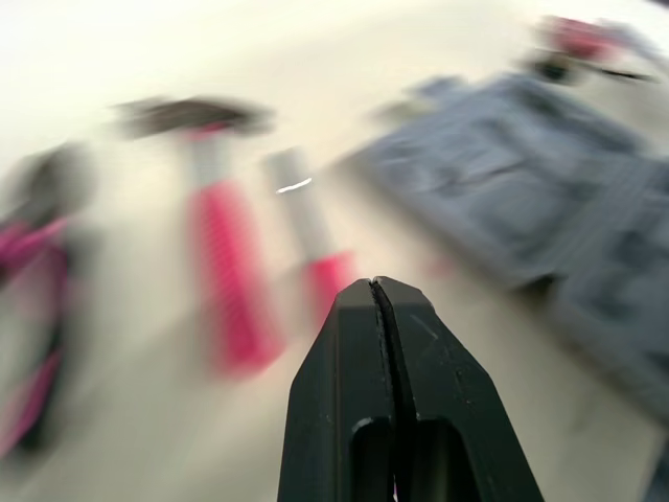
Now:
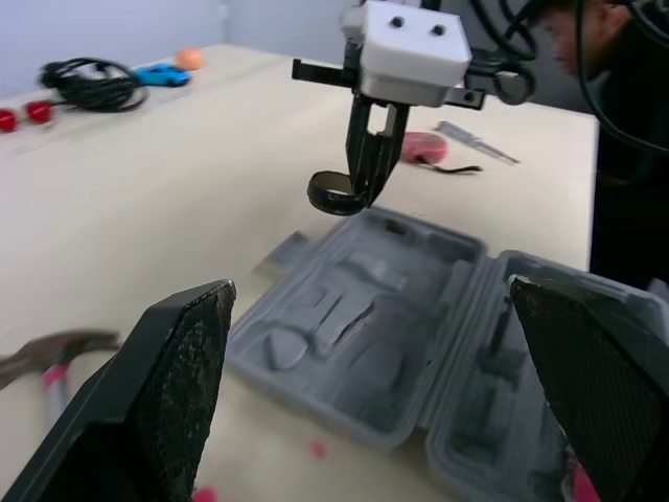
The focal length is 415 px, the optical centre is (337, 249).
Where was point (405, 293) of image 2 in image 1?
[553, 165]
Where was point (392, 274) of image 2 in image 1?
[545, 144]
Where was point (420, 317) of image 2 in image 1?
[565, 190]
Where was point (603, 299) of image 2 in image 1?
on the gripper
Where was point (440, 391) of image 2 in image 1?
[582, 251]
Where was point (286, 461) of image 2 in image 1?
[414, 264]
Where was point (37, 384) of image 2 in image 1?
[194, 134]
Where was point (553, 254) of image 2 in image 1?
out of view
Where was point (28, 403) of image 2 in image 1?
[187, 146]
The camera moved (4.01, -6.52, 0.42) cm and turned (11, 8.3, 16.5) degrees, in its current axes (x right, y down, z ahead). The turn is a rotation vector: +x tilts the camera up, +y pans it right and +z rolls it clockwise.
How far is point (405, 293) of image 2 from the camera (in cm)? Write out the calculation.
Same point in image 1: (553, 165)
Lens distortion: small
Without the rotation = (553, 165) rotated by (-11, -8.3, -16.5) degrees = (458, 203)
Parallax in y = 203 − 293 = -90 px
Pixels from centre = 203 − 249 = -46 px
Depth = (focal length × move down − pixels from centre × move ahead) ÷ parallax = (415 × (-6.52) − (-46) × 0.42) ÷ (-90) = (-2705.8 − (-19.32)) ÷ (-90) = -2686.48 ÷ (-90) = 29.8 cm
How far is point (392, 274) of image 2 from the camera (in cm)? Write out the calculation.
Same point in image 1: (545, 144)
Lens distortion: small
Without the rotation = (545, 144) rotated by (-11, -8.3, -16.5) degrees = (445, 187)
Parallax in y = 187 − 274 = -87 px
Pixels from centre = 187 − 249 = -62 px
Depth = (focal length × move down − pixels from centre × move ahead) ÷ parallax = (415 × (-6.52) − (-62) × 0.42) ÷ (-87) = (-2705.8 − (-26.04)) ÷ (-87) = -2679.76 ÷ (-87) = 30.8 cm
